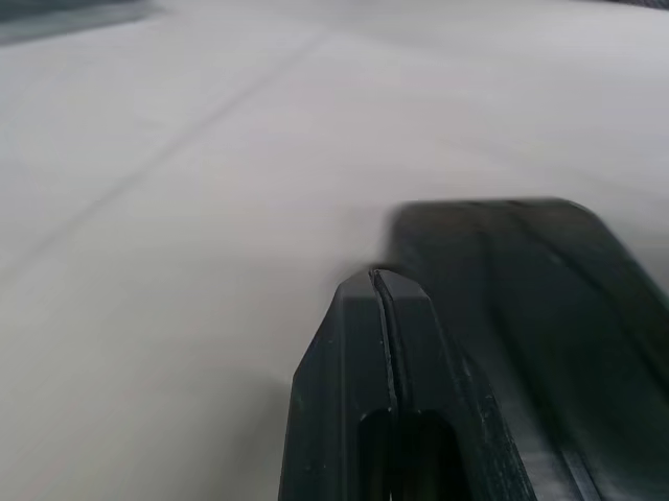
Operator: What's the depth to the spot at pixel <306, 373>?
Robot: The spot at pixel <306, 373> is at a depth of 0.063 m.
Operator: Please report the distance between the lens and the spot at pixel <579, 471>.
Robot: Along the camera's viewing axis, the spot at pixel <579, 471> is 0.077 m out.
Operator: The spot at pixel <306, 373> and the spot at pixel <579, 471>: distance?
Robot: As the crow flies, the spot at pixel <306, 373> to the spot at pixel <579, 471> is 0.057 m.
